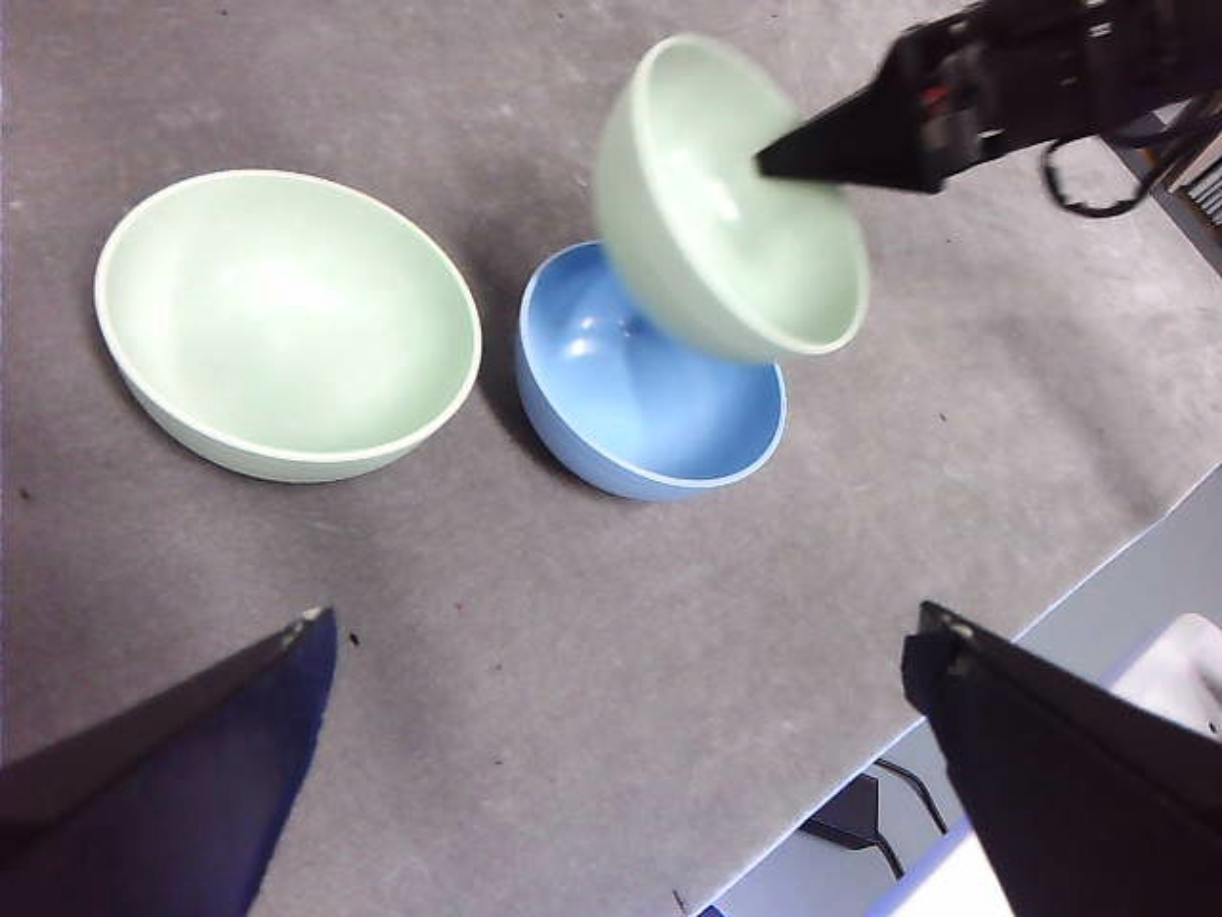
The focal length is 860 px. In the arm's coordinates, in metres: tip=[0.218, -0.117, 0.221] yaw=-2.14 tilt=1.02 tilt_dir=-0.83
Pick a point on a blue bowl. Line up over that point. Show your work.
Blue bowl: pixel (652, 419)
Spot straight below the gripper: (387, 877)
Gap right in the picture ≈ 0.096 m
Gap up in the picture ≈ 0.212 m
Picture right, in the arm's axes = (cos(yaw), sin(yaw)) = (cos(-2.14), sin(-2.14)) = (-0.539, -0.842)
Picture up, in the arm's axes = (-sin(yaw), cos(yaw)) = (0.842, -0.539)
Move = gap right × picture right + gap up × picture up = 0.096 × (-0.539, -0.842) + 0.212 × (0.842, -0.539) = (0.127, -0.195) m
Target = tip + move = (0.218, -0.117) + (0.127, -0.195) = (0.345, -0.312) m
Distance to move = √(0.127² + (-0.195)²) = 0.233 m
Lined up already (within 0.02 m)? 0.233 ≥ 0.02, so no
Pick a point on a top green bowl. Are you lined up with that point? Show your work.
Top green bowl: pixel (745, 262)
Spot straight below the gripper: (387, 877)
Gap right in the picture ≈ 0.112 m
Gap up in the picture ≈ 0.256 m
Picture right, in the arm's axes = (cos(yaw), sin(yaw)) = (cos(-2.14), sin(-2.14)) = (-0.539, -0.842)
Picture up, in the arm's axes = (-sin(yaw), cos(yaw)) = (0.842, -0.539)
Move = gap right × picture right + gap up × picture up = 0.112 × (-0.539, -0.842) + 0.256 × (0.842, -0.539) = (0.155, -0.232) m
Target = tip + move = (0.218, -0.117) + (0.155, -0.232) = (0.373, -0.349) m
Distance to move = √(0.155² + (-0.232)²) = 0.279 m
Lined up (within 0.02 m)? 0.279 ≥ 0.02, so no
